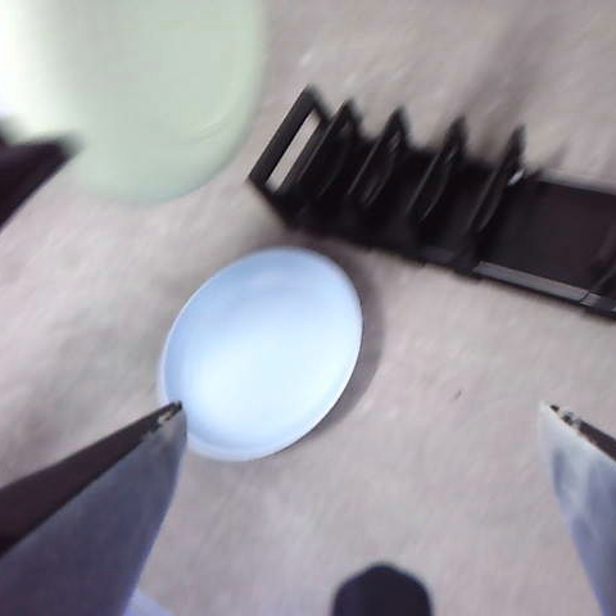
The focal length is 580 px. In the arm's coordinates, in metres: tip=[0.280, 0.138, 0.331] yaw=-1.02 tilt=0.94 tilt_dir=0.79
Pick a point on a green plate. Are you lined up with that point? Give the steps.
Green plate: at (140, 90)
Going straight down, the gripper lands at: (513, 569)
Offset right in the picture: about -0.152 m
Offset up in the picture: about 0.222 m
Picture right, in the arm's axes = (cos(yaw), sin(yaw)) = (cos(-1.02), sin(-1.02)) = (0.523, -0.852)
Picture up, in the arm's axes = (-sin(yaw), cos(yaw)) = (0.852, 0.523)
Move = offset right * picture right + offset up * picture up = -0.152 * (0.523, -0.852) + 0.222 * (0.852, 0.523) = (0.110, 0.246) m
New position = tip + move = (0.280, 0.138) + (0.110, 0.246) = (0.390, 0.384) m
Length of the move = sqrt(0.110^2 + 0.246^2) = 0.269 m
Lined up (within 0.02 m)? 0.269 >= 0.02, so no
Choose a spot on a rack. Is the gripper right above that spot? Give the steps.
Rack: at (504, 212)
Going straight down, the gripper lands at: (513, 569)
Offset right in the picture: about 0.028 m
Offset up in the picture: about 0.283 m
Picture right, in the arm's axes = (cos(yaw), sin(yaw)) = (cos(-1.02), sin(-1.02)) = (0.523, -0.852)
Picture up, in the arm's axes = (-sin(yaw), cos(yaw)) = (0.852, 0.523)
Move = offset right * picture right + offset up * picture up = 0.028 * (0.523, -0.852) + 0.283 * (0.852, 0.523) = (0.256, 0.124) m
New position = tip + move = (0.280, 0.138) + (0.256, 0.124) = (0.536, 0.262) m
Length of the move = sqrt(0.256^2 + 0.124^2) = 0.284 m
Lined up (within 0.02 m)? 0.284 >= 0.02, so no
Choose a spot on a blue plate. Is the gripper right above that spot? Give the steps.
Blue plate: at (262, 353)
Going straight down, the gripper lands at: (513, 569)
Offset right in the picture: about -0.206 m
Offset up in the picture: about 0.188 m
Picture right, in the arm's axes = (cos(yaw), sin(yaw)) = (cos(-1.02), sin(-1.02)) = (0.523, -0.852)
Picture up, in the arm's axes = (-sin(yaw), cos(yaw)) = (0.852, 0.523)
Move = offset right * picture right + offset up * picture up = -0.206 * (0.523, -0.852) + 0.188 * (0.852, 0.523) = (0.052, 0.274) m
New position = tip + move = (0.280, 0.138) + (0.052, 0.274) = (0.332, 0.412) m
Length of the move = sqrt(0.052^2 + 0.274^2) = 0.279 m
Lined up (within 0.02 m)? 0.279 >= 0.02, so no
